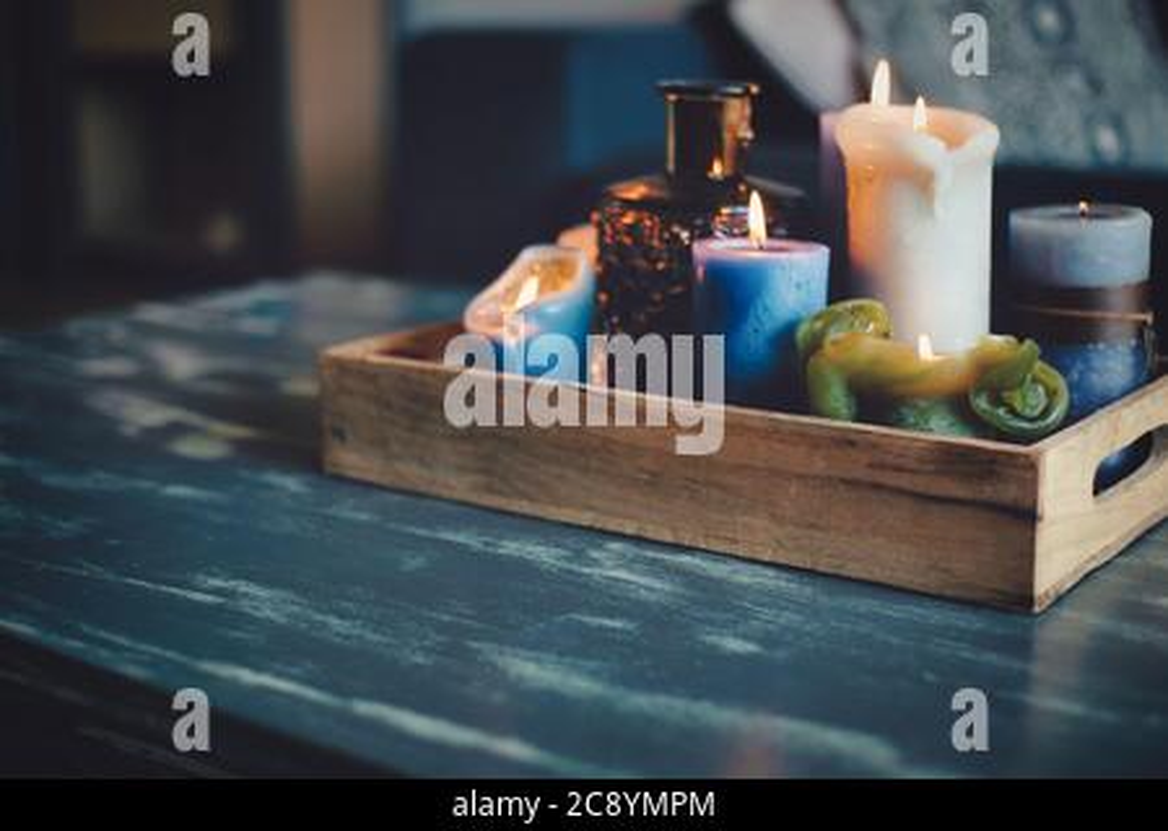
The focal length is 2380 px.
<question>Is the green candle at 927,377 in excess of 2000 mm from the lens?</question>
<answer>No.</answer>
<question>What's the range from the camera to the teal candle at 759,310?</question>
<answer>114.5 cm.</answer>
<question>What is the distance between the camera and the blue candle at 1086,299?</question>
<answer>114.1 cm.</answer>
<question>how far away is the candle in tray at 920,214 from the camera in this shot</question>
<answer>113.9 cm.</answer>
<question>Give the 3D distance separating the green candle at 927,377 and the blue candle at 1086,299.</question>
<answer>10.3 cm.</answer>
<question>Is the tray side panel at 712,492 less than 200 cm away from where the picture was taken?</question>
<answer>Yes.</answer>
